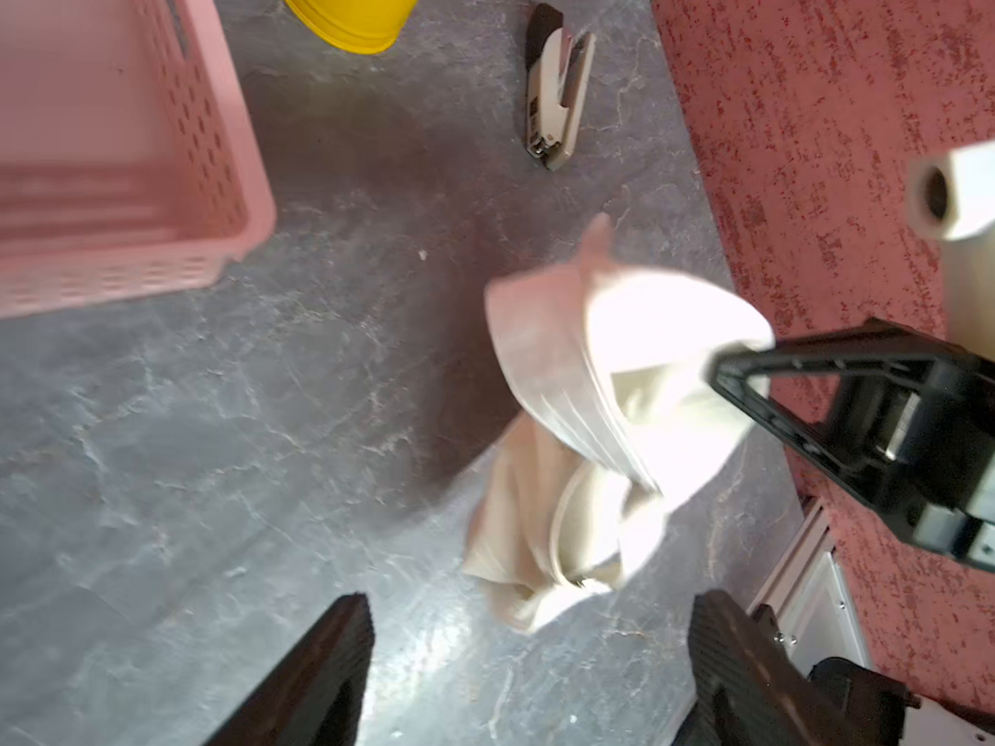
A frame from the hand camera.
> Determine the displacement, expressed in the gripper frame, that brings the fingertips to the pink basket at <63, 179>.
Left by 22.7 centimetres / up by 5.1 centimetres / forward by 17.8 centimetres.
